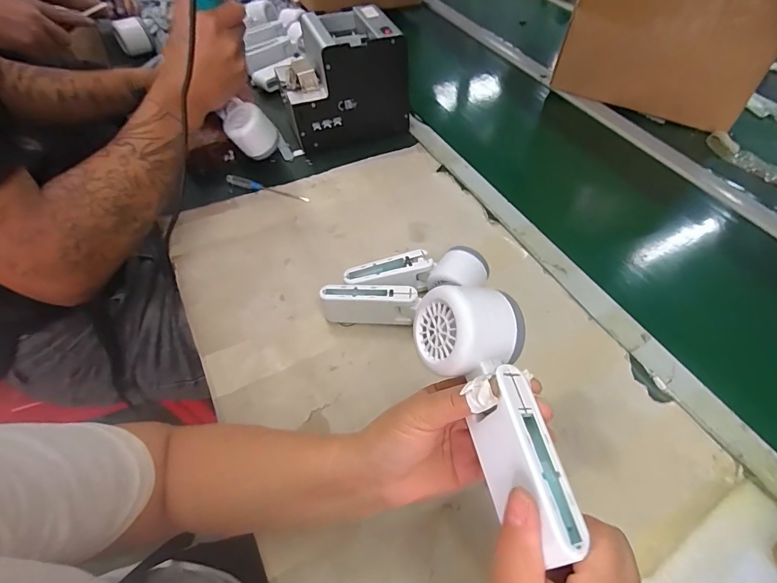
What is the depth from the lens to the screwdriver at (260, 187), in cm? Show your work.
Opposite edges: (225, 178), (310, 201)
Actual span parallel to the image plane ≈ 12.7 cm
Apparent span = sqrt((310 - 225)^2 + (201 - 178)^2) = 88 px
Focal length ≈ 410 px
Depth = focal length * actual span / apparent span = 410 * 12.7 / 88 = 59.2 cm
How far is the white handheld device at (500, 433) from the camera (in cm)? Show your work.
Opposite edges: (461, 284), (547, 570)
Actual span parallel to the image plane ≈ 17.5 cm
Apparent span = sqrt((547 - 461)^2 + (570 - 284)^2) = 299 px
Depth = focal length * actual span / apparent span = 410 * 17.5 / 299 = 24.0 cm
